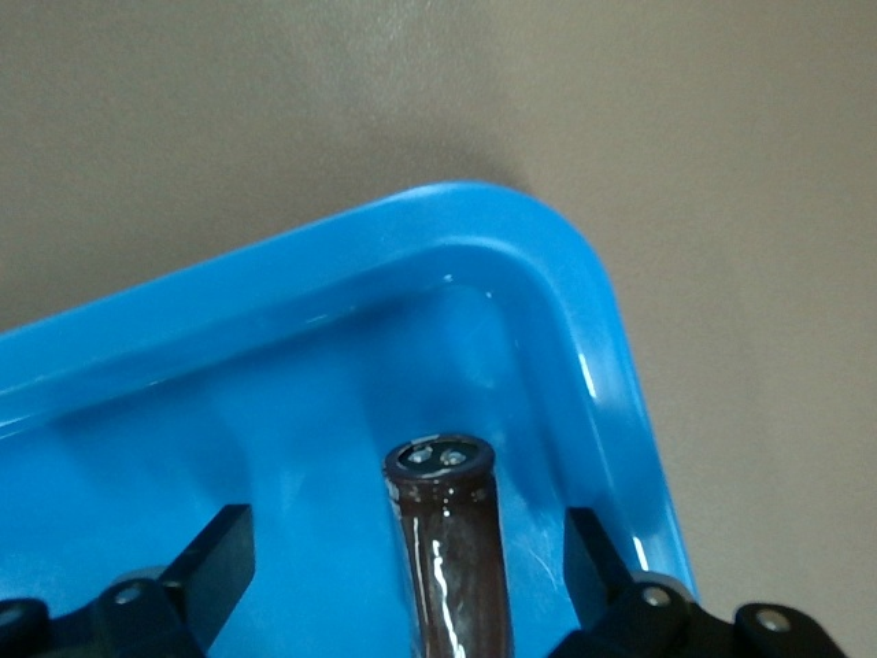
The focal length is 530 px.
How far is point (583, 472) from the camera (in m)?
0.139
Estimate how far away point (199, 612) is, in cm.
11.8
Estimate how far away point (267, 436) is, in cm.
15.4
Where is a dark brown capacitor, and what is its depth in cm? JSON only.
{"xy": [450, 543], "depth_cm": 13.3}
